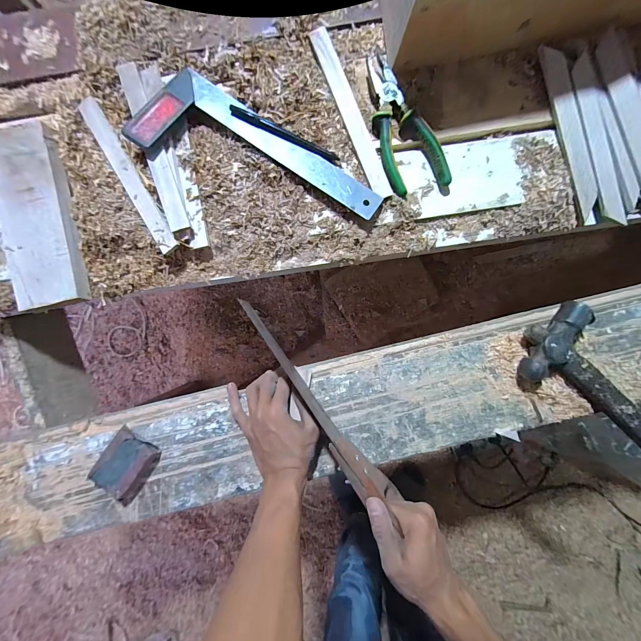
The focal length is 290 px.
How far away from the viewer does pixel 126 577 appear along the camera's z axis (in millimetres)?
965

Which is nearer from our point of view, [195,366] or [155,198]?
[155,198]

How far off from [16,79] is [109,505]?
569 millimetres

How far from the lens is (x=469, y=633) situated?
26.5 centimetres

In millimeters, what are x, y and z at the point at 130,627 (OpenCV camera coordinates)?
(-615, 991, 946)

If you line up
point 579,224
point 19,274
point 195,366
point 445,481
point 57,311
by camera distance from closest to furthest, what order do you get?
point 19,274
point 579,224
point 57,311
point 195,366
point 445,481

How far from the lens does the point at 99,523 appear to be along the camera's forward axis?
15.00 inches

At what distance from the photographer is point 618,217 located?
0.378 m

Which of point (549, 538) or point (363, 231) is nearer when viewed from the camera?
point (363, 231)

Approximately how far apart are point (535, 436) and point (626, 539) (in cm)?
36.6

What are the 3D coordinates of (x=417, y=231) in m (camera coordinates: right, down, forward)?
(0.130, -0.120, 0.395)

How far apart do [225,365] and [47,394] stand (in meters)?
0.396

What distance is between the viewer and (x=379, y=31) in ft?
1.231

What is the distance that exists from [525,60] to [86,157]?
1.893 feet

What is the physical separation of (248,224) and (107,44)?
0.288m

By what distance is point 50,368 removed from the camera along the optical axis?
19.14 inches

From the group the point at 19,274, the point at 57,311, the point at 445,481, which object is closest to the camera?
the point at 19,274

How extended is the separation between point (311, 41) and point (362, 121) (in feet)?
0.388

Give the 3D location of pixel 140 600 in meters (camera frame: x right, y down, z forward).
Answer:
(-0.589, 0.917, 0.957)

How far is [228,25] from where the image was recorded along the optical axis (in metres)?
0.371

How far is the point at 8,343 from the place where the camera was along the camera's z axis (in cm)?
44.6

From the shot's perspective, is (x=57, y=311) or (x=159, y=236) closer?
(x=159, y=236)

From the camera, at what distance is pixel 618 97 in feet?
1.179
